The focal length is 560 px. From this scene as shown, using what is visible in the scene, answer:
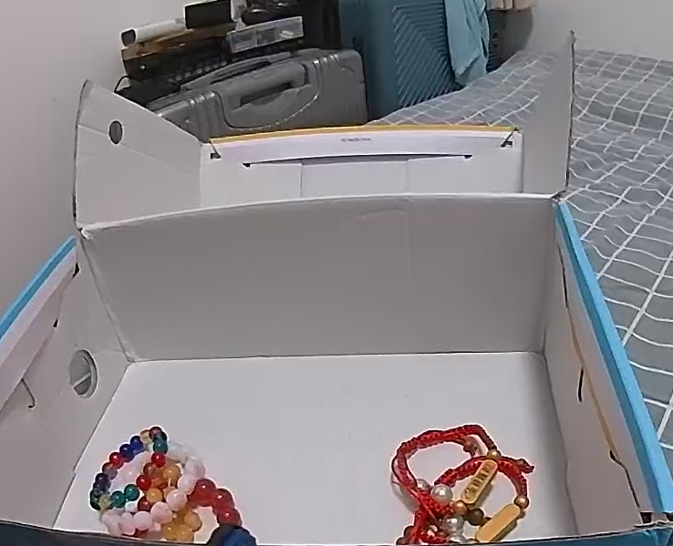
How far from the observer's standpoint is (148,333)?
423 millimetres

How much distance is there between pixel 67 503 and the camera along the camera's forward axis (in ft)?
1.070

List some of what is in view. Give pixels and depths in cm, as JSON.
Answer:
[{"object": "open white cardboard box", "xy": [326, 275], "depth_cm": 37.4}]

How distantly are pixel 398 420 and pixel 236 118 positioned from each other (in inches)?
25.34

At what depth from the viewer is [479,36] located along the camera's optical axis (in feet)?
3.805

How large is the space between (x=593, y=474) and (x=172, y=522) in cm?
22.8

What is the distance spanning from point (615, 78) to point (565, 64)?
812 millimetres

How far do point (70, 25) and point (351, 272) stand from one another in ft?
2.769

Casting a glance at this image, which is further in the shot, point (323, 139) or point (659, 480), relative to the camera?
point (323, 139)

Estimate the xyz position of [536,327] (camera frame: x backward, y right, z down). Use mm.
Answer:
(-365, 136, 36)

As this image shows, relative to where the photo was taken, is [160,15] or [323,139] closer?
[323,139]

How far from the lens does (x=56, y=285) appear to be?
35.3 cm

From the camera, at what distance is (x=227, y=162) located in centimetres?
60.7

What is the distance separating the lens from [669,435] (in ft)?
0.923

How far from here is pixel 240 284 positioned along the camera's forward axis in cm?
38.8

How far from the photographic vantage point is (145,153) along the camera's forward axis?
1.611 feet

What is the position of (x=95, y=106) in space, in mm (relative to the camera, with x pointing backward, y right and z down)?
(-412, -199, -138)

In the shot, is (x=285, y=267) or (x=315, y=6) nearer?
(x=285, y=267)
